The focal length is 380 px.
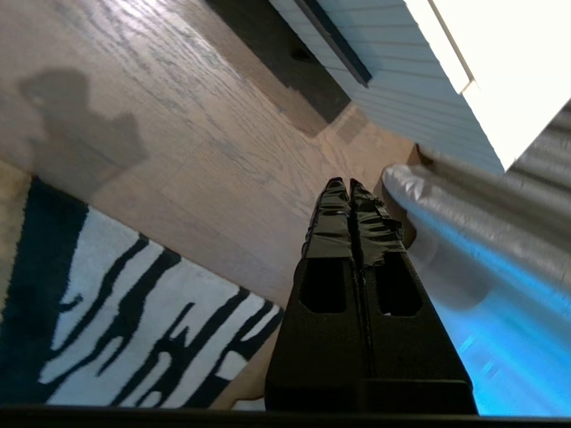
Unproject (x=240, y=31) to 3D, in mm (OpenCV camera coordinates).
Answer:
(-77, -317, 672)

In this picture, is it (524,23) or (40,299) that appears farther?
(40,299)

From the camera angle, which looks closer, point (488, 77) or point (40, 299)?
point (488, 77)

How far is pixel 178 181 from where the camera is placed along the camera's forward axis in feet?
2.379

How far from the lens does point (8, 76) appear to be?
588 mm

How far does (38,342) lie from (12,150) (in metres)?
0.352

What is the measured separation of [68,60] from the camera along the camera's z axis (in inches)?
23.99

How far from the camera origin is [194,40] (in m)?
0.652

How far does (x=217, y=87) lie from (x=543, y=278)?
626 mm

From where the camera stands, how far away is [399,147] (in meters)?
0.892

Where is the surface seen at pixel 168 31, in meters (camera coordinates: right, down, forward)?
(-0.189, -0.298, 0.636)

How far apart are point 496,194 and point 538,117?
324 millimetres

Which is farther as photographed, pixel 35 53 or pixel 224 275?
pixel 224 275

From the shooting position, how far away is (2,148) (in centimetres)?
60.4

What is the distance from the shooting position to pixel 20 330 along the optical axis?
0.705 metres

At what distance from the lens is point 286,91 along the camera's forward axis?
0.737 m

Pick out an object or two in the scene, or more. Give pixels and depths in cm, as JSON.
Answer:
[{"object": "black-and-white rug", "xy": [125, 333], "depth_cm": 78.3}, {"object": "grey curtain", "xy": [554, 237], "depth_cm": 58.9}]

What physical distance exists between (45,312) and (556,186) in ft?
3.043
